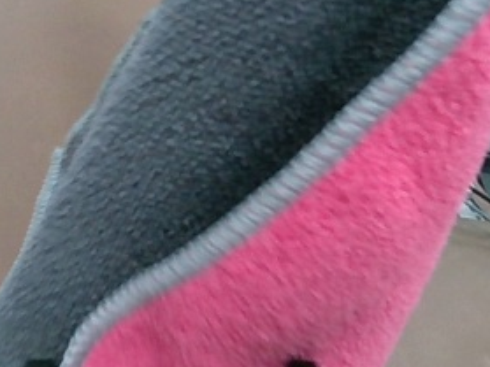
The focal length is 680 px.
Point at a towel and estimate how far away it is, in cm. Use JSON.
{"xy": [253, 194], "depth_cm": 13.8}
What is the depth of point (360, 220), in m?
0.134
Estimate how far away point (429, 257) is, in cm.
14.0
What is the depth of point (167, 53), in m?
0.138
